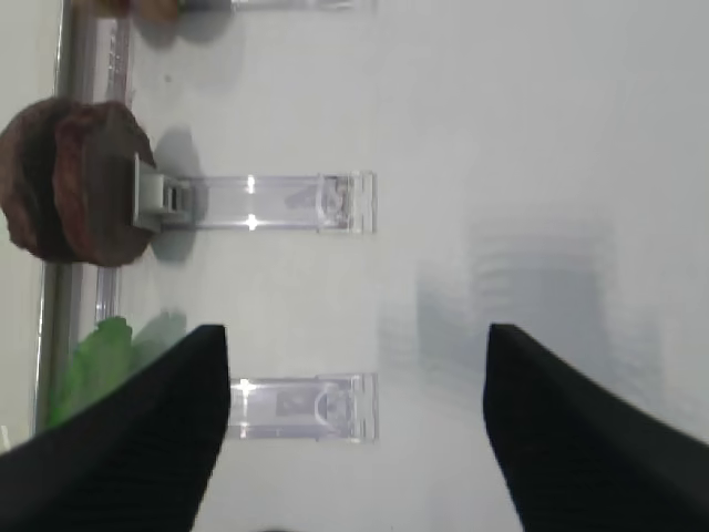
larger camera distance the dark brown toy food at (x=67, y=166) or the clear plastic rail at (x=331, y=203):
clear plastic rail
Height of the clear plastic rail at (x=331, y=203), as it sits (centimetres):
4.2
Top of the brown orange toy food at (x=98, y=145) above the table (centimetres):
9.5
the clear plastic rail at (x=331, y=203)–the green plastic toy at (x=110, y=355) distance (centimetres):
15.4
